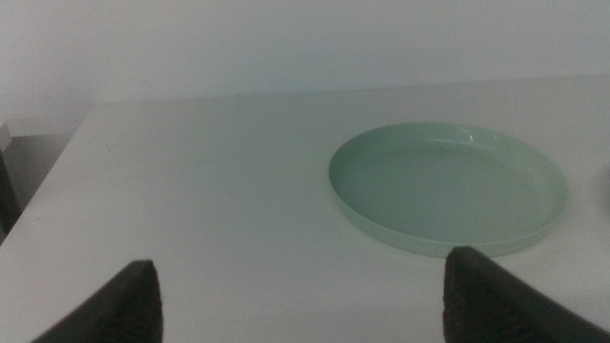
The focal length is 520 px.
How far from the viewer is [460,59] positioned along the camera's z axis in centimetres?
62.0

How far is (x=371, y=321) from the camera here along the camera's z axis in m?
0.317

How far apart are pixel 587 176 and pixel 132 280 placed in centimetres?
43.9

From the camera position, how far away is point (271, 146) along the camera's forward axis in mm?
518

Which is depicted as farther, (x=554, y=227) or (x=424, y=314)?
(x=554, y=227)

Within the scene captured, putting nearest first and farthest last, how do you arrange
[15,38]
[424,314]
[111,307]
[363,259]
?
[111,307] → [424,314] → [363,259] → [15,38]

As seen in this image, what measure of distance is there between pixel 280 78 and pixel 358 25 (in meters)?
0.110

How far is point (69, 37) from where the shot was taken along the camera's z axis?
581mm

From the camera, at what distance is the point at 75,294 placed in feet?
1.135

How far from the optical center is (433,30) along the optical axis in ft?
1.965

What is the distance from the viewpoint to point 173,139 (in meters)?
0.540

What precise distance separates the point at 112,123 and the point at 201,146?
0.129 m

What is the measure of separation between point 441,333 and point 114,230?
253 mm

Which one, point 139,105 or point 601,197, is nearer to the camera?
point 601,197

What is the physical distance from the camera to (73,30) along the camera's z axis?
1.890 ft

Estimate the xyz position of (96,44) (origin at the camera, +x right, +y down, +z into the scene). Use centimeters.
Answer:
(-23.7, -14.5, 58.6)

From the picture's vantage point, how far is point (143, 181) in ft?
1.543

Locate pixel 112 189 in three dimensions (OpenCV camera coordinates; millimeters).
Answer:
(-171, 16, 460)

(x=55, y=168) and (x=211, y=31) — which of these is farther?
(x=211, y=31)

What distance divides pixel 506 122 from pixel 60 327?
526 mm

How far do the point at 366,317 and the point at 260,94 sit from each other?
370 mm

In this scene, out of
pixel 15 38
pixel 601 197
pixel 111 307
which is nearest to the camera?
pixel 111 307

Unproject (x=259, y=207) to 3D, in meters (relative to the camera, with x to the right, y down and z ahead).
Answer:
(-0.037, 0.030, 0.427)
